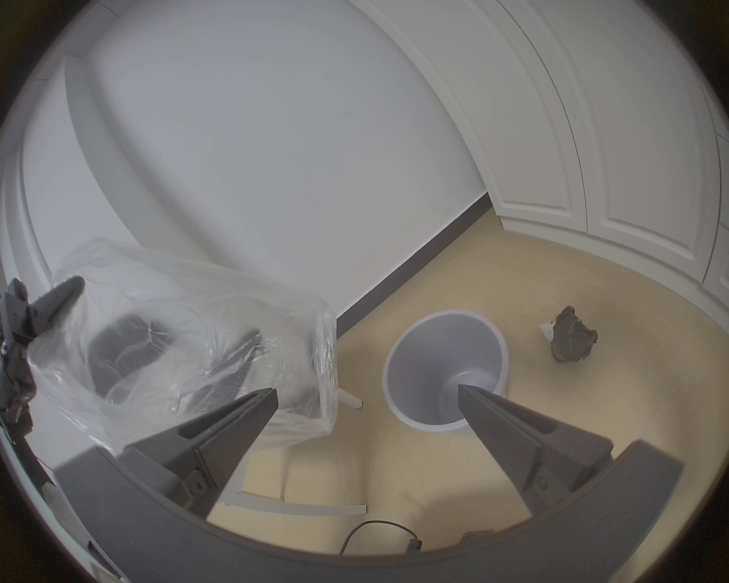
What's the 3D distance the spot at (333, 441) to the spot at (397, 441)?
25.0cm
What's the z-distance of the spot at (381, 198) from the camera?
78.2cm
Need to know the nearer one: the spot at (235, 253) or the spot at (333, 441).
the spot at (333, 441)
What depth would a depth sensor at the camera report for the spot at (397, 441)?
45.8cm
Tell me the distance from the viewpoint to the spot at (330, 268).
85.2cm
